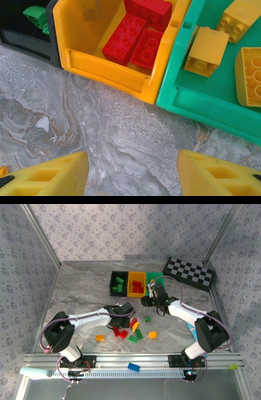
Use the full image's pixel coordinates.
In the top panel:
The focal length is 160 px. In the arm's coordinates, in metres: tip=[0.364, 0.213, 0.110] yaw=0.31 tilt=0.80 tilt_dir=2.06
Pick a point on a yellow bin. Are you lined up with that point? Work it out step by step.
Yellow bin: at (110, 69)
Going straight down, the gripper lands at: (147, 156)
Error right in the image ≈ -0.030 m
Error up in the image ≈ 0.086 m
Image right, in the arm's axes = (cos(yaw), sin(yaw)) = (cos(0.31), sin(0.31)) = (0.952, 0.305)
Image up, in the arm's axes = (-sin(yaw), cos(yaw)) = (-0.305, 0.952)
Move = error right × image right + error up × image up = -0.030 × (0.952, 0.305) + 0.086 × (-0.305, 0.952) = (-0.055, 0.073) m
New position = tip + move = (0.364, 0.213) + (-0.055, 0.073) = (0.309, 0.286) m
Distance to move = √((-0.055)² + 0.073²) = 0.091 m
Lined up (within 0.02 m)? 0.091 ≥ 0.02, so no
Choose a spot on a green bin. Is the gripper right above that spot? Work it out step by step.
Green bin: at (195, 102)
Going straight down, the gripper lands at: (147, 156)
Error right in the image ≈ 0.050 m
Error up in the image ≈ 0.046 m
Image right, in the arm's axes = (cos(yaw), sin(yaw)) = (cos(0.31), sin(0.31)) = (0.952, 0.305)
Image up, in the arm's axes = (-sin(yaw), cos(yaw)) = (-0.305, 0.952)
Move = error right × image right + error up × image up = 0.050 × (0.952, 0.305) + 0.046 × (-0.305, 0.952) = (0.034, 0.059) m
New position = tip + move = (0.364, 0.213) + (0.034, 0.059) = (0.398, 0.272) m
Distance to move = √(0.034² + 0.059²) = 0.068 m
Lined up (within 0.02 m)? 0.068 ≥ 0.02, so no
